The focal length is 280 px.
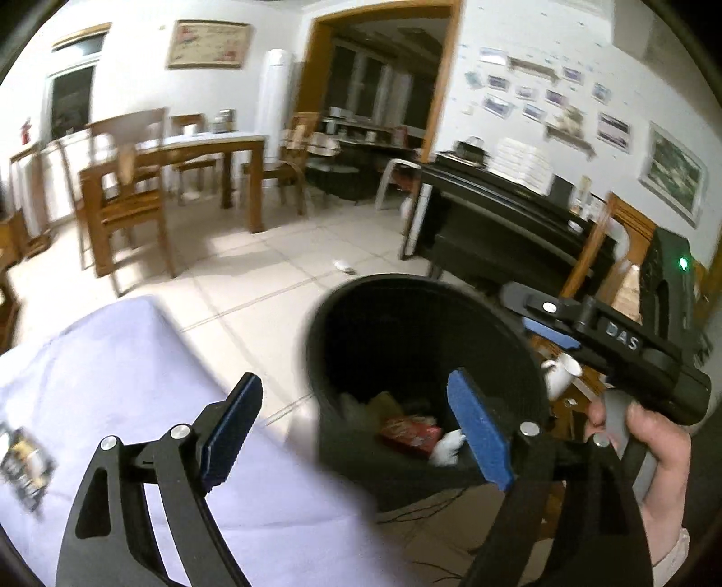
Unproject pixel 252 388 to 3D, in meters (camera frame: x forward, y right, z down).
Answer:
(0.102, -0.040, 0.034)

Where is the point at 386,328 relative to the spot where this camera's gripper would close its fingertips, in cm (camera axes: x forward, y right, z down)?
(25.9, 4.5, 0.2)

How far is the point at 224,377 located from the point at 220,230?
4.883 ft

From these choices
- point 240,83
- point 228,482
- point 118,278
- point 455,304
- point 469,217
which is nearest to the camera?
point 228,482

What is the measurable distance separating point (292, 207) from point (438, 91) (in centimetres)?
182.0

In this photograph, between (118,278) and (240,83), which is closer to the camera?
(118,278)

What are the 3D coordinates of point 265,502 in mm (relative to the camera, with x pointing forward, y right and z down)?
(135, -56, 125)

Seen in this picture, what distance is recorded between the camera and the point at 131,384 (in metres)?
0.171

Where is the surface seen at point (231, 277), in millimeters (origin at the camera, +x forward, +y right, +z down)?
(1568, -744, -146)

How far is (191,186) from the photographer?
2.811 m

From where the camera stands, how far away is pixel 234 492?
13.5 centimetres

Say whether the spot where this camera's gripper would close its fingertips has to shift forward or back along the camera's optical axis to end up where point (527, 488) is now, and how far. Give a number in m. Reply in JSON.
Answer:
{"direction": "back", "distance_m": 0.082}

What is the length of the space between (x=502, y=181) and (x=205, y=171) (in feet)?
10.400

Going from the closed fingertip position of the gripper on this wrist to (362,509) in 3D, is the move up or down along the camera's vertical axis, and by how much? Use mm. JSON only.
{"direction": "down", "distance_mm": 98}

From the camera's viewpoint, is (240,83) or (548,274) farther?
(240,83)

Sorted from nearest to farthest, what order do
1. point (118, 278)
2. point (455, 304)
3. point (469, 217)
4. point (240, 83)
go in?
point (455, 304)
point (118, 278)
point (469, 217)
point (240, 83)

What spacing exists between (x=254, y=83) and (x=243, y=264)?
275.3cm

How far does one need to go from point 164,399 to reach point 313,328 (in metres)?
0.152

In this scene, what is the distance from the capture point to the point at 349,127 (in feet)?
11.358

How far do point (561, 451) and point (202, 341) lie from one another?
133.8cm

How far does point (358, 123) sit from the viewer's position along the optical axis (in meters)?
3.572

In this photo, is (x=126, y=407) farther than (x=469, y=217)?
No

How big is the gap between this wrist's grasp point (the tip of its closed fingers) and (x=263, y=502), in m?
0.107

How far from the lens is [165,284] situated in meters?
1.403

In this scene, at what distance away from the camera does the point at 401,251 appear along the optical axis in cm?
213.6

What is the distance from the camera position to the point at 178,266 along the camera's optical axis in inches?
61.77

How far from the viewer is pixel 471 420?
9.0cm
